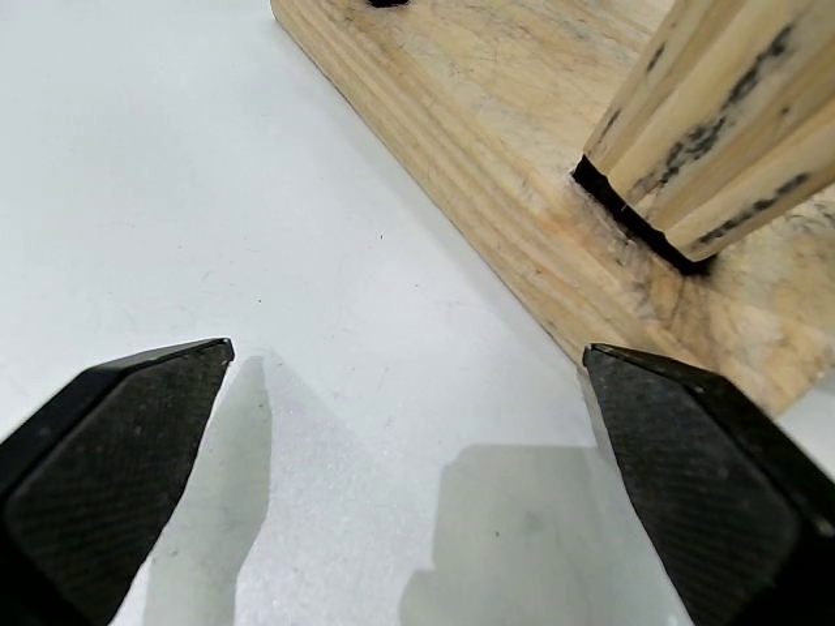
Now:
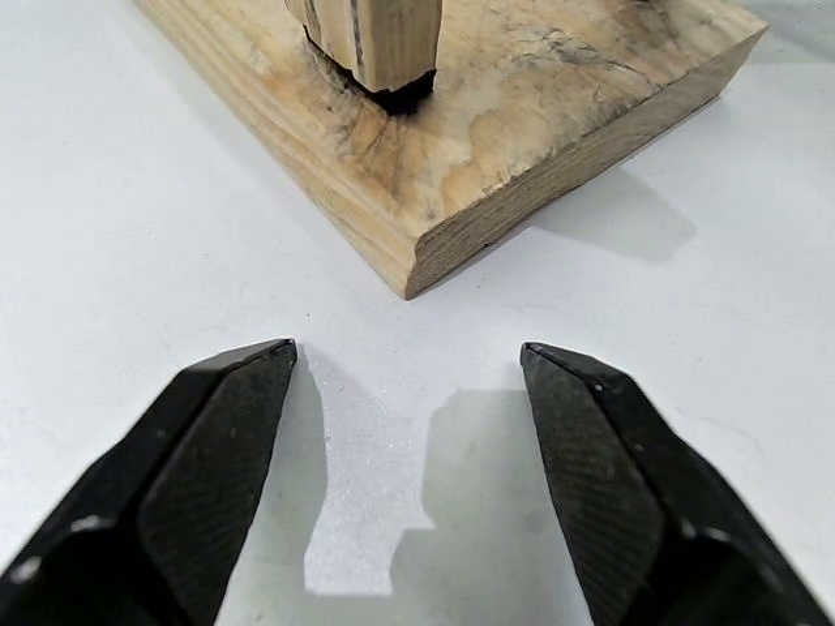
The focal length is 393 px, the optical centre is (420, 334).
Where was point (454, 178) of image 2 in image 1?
moved
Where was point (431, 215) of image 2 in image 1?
moved
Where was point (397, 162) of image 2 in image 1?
moved
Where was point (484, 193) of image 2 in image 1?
moved
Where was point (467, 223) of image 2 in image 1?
moved
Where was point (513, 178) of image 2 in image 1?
moved
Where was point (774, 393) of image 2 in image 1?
hidden
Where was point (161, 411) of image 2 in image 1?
on the gripper
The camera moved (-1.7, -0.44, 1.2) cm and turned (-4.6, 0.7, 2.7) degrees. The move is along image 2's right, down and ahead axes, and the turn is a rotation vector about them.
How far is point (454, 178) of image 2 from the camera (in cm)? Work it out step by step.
In image 1: it moved, so can't triangulate
Estimated depth: about 9.2 cm
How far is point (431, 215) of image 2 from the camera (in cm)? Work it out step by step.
In image 1: it moved, so can't triangulate
Estimated depth: about 8.7 cm
